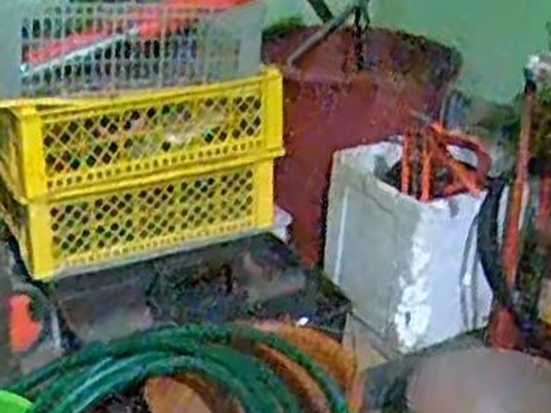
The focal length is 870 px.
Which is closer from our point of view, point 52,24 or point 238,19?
point 52,24

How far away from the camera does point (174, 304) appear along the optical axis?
1.29m

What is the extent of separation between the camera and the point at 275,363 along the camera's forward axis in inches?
40.15

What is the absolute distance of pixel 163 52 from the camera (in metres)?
1.21

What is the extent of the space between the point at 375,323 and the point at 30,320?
0.52m

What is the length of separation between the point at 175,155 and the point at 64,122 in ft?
0.57

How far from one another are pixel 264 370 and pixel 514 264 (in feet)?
1.49

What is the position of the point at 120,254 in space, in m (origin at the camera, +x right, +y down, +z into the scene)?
(-0.232, 0.072, 1.313)

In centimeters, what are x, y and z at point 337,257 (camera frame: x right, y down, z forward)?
(9.5, 7.8, 132.6)

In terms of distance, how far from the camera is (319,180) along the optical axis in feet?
4.57

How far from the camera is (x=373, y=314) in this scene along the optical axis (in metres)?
1.34

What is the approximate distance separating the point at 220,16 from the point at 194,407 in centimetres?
56.0

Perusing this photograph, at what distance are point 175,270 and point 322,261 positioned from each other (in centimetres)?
24.0

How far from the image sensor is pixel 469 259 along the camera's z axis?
1246 mm

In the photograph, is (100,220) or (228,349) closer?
(228,349)

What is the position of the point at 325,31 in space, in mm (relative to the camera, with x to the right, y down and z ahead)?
(79, -278, 1382)

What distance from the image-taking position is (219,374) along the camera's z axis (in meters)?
1.01

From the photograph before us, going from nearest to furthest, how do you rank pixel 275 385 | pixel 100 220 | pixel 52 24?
1. pixel 275 385
2. pixel 52 24
3. pixel 100 220

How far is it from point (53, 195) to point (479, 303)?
632 millimetres

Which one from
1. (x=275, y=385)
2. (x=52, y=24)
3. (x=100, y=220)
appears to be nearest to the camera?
(x=275, y=385)

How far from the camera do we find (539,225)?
1152 mm

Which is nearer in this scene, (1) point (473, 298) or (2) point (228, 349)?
(2) point (228, 349)

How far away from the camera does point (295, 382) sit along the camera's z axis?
1.01 meters
